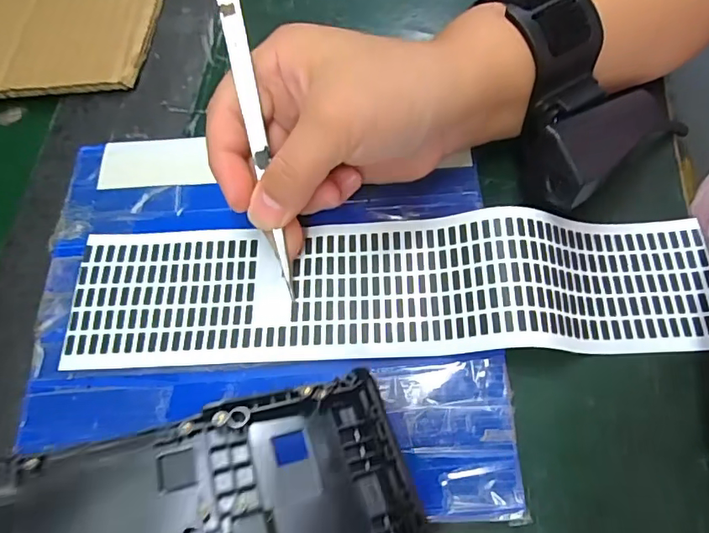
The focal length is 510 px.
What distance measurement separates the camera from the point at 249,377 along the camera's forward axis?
0.217m

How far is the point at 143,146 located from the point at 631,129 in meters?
0.244

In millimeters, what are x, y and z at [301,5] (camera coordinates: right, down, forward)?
(-31, -162, 330)

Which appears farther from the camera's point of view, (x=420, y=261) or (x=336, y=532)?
(x=420, y=261)

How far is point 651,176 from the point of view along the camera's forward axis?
0.819 feet

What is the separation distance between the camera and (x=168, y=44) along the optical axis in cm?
31.9

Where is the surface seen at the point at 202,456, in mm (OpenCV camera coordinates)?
(-43, 55, 146)

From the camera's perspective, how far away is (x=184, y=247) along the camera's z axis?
24.6 cm

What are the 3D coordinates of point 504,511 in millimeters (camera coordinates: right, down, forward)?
(58, 94, 186)

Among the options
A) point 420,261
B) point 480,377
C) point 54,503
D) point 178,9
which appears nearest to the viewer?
point 54,503

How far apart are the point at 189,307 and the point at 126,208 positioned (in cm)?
6.7

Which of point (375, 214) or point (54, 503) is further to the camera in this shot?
point (375, 214)

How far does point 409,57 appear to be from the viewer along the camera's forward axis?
20.4 cm

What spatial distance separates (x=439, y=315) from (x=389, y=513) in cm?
9.5

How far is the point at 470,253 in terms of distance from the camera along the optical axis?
0.224 metres

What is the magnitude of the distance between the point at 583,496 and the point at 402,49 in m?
0.192

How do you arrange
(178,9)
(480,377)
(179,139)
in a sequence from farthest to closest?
(178,9) → (179,139) → (480,377)

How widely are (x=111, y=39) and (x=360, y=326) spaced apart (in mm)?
233

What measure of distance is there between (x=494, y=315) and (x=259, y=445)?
110mm

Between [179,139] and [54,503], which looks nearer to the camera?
[54,503]

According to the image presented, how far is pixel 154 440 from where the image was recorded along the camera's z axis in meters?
0.149

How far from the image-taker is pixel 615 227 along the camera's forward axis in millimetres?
242

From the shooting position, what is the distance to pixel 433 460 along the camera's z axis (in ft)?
0.643
